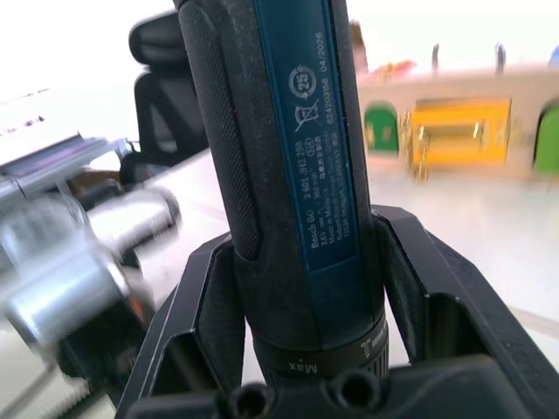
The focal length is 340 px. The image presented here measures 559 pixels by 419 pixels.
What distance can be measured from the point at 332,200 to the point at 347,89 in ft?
0.073

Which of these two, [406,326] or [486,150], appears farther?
[486,150]

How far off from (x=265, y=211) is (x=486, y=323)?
44 mm

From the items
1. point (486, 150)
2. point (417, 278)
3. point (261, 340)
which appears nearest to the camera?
point (417, 278)

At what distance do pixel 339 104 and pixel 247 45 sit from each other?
0.067ft

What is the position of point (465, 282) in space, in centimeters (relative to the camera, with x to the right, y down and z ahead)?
(3.3, 1.3, 6.1)

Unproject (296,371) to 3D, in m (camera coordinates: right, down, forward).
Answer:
(0.003, 0.040, 0.083)

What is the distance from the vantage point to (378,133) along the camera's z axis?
1.484 ft

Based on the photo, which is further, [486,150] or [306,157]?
[486,150]

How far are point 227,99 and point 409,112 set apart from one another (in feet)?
1.305

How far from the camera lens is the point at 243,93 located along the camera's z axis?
0.209 ft

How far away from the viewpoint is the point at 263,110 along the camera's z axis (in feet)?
0.209

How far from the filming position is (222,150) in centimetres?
7.0

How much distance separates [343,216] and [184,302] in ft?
0.120

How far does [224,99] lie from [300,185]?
22 mm

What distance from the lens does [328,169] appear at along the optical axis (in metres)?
0.068

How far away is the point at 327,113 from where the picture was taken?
65mm

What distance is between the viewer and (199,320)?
0.203 ft

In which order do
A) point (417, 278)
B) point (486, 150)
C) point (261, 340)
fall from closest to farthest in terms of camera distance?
point (417, 278)
point (261, 340)
point (486, 150)

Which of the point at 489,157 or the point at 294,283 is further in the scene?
the point at 489,157

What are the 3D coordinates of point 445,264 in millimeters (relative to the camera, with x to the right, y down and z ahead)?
(31, 10, 63)

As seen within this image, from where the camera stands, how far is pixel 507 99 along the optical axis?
0.356 metres

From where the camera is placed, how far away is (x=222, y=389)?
6.5cm
